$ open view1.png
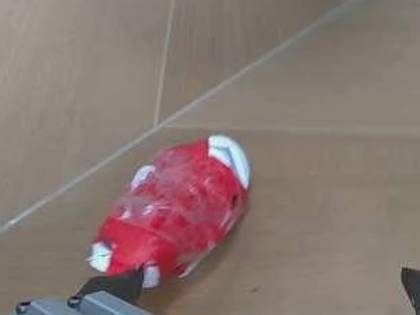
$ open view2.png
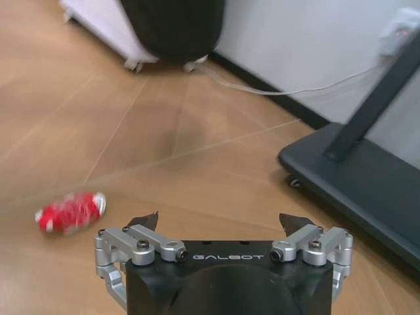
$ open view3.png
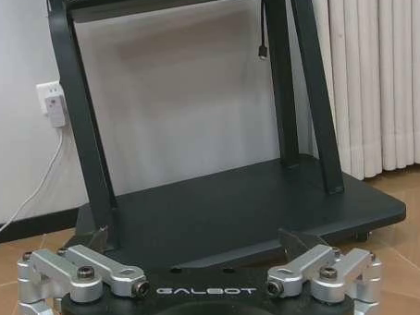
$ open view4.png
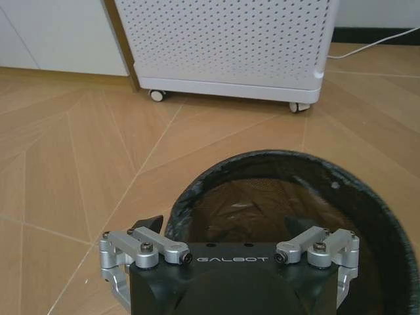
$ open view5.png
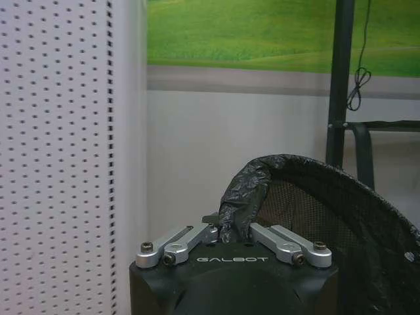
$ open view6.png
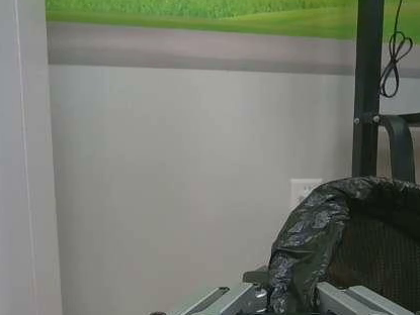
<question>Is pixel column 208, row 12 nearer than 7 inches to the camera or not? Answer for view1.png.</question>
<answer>Nope</answer>
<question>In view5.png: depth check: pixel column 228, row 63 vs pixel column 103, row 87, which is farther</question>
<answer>Pixel column 228, row 63</answer>
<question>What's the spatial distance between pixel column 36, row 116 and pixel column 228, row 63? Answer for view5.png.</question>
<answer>27.2 inches</answer>
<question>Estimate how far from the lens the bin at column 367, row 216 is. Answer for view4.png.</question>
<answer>11.0 inches</answer>
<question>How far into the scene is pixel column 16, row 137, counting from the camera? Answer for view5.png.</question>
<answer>14.8 inches</answer>
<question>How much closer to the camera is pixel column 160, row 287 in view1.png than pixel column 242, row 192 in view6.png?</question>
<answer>27.4 inches</answer>
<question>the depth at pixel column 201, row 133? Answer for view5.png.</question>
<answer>36.9 inches</answer>
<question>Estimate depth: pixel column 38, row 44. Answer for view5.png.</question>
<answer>14.5 inches</answer>
